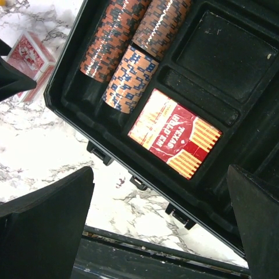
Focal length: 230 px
the rolls at (130, 80) measured length: 65 millimeters
the box at (175, 132) camera range: 255 millimeters
true width of the rolls at (130, 80): 36 millimeters
viewer distance to the rolls at (130, 80): 246 millimeters
